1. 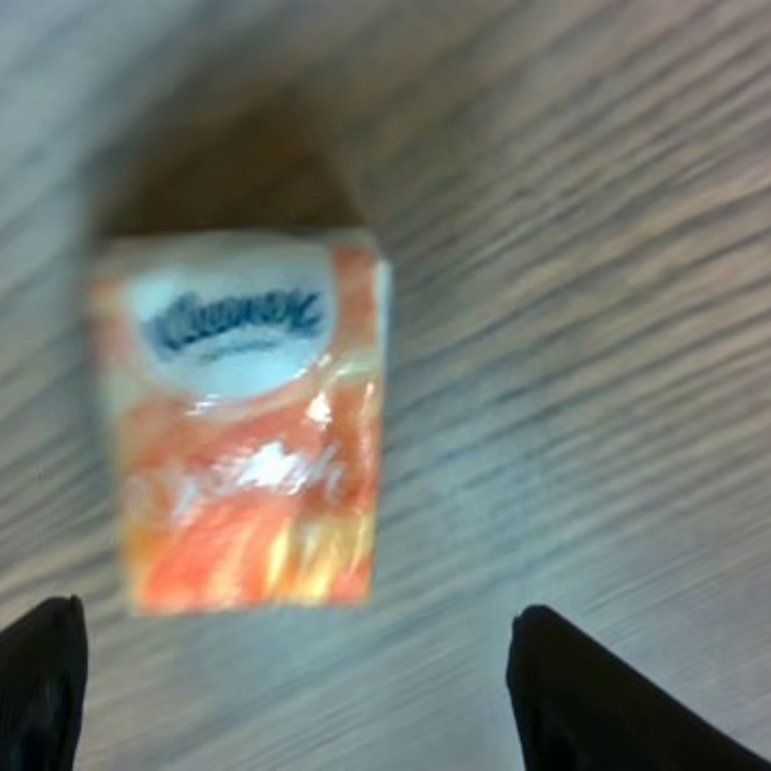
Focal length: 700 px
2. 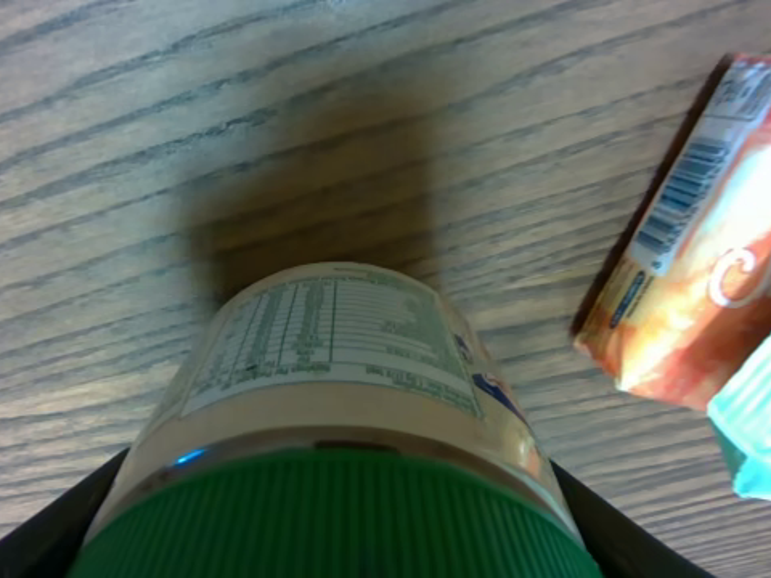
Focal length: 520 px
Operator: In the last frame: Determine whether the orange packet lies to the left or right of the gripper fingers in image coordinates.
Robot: right
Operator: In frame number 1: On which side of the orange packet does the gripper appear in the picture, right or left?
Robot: right
